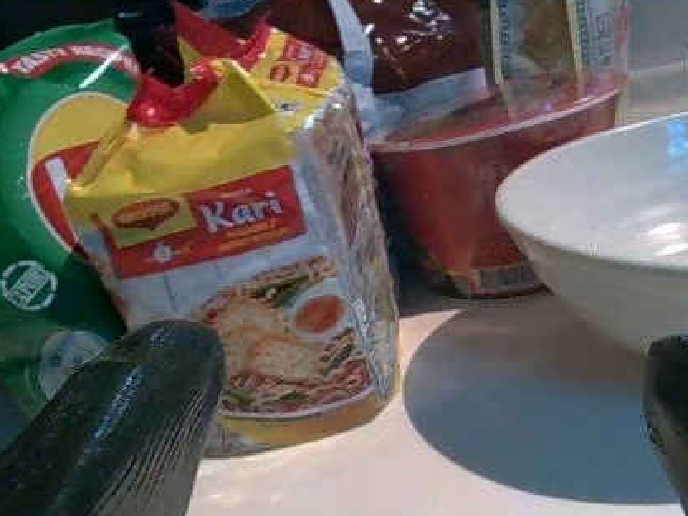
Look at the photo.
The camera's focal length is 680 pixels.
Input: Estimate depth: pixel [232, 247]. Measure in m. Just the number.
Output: 0.225
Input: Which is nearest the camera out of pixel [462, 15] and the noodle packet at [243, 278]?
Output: noodle packet at [243, 278]
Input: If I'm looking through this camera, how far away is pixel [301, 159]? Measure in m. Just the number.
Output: 0.218
